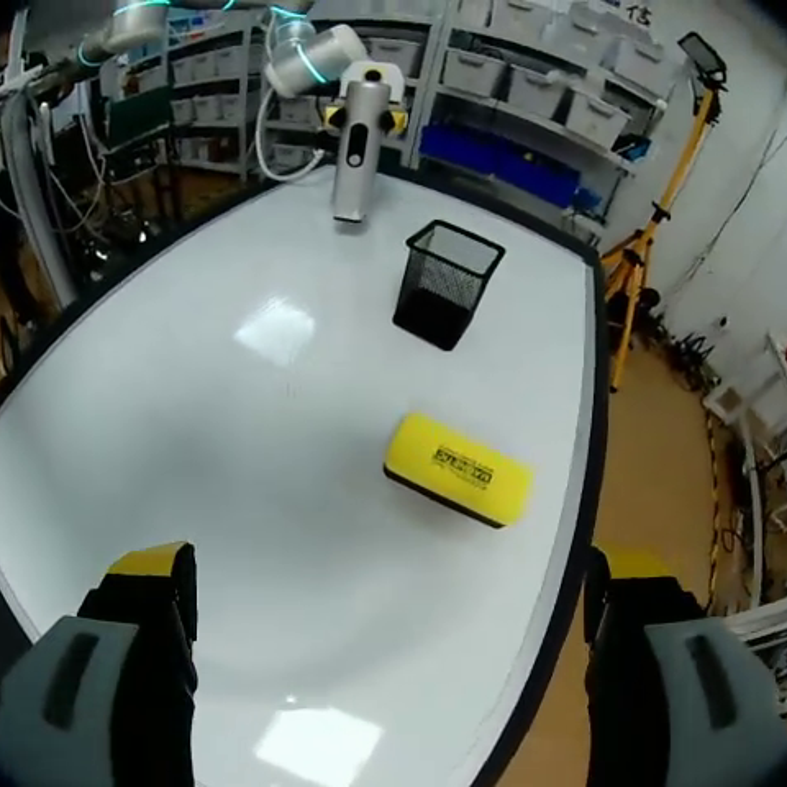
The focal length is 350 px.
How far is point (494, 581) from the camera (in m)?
0.224
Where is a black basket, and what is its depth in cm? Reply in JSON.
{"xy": [438, 291], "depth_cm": 30.2}
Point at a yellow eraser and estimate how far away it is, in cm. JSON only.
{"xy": [435, 459], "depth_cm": 24.7}
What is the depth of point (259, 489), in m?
0.239
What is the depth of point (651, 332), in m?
1.841
